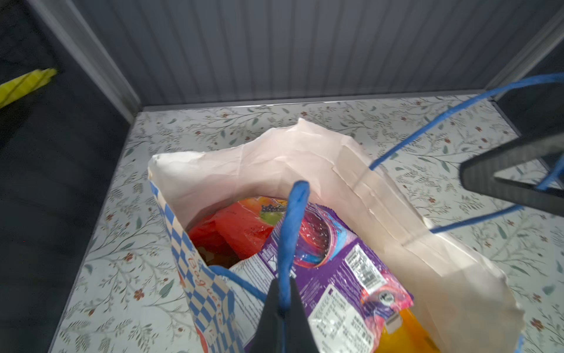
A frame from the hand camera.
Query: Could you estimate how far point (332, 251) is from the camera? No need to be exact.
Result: About 16 centimeters
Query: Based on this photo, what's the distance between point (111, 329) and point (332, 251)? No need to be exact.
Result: About 43 centimeters
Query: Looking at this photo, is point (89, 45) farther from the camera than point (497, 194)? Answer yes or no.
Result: Yes
